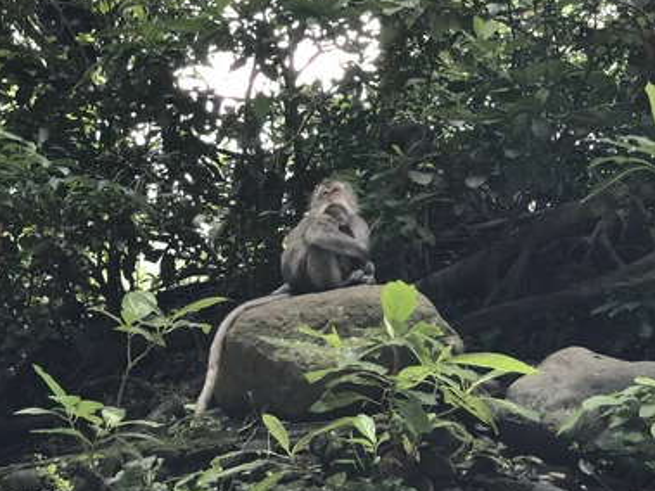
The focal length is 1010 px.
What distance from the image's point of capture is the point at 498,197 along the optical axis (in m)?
6.77

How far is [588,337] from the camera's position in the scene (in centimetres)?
653

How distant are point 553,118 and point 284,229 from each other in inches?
86.8

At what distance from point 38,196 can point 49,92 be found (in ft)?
4.97

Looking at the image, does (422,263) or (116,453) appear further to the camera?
(422,263)

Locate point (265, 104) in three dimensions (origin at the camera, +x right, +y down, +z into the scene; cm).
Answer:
(-40, -91, 655)

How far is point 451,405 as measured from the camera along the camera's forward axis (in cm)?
494

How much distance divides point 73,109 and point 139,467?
3.42m

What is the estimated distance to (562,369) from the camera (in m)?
5.23

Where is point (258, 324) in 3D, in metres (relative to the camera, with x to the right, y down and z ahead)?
(-0.38, 0.43, 5.52)

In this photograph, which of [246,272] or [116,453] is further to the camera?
[246,272]

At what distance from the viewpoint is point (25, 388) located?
24.5 ft

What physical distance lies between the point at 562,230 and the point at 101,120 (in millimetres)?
3517

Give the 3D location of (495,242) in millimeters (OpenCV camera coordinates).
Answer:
(1164, -18, 6970)

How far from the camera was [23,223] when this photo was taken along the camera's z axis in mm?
6450

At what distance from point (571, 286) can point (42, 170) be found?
3516 mm

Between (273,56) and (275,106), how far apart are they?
0.43m

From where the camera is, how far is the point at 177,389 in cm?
680

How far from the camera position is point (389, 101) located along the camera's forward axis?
6866 millimetres

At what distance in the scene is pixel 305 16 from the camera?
601 cm

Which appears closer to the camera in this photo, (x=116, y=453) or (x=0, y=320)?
(x=116, y=453)
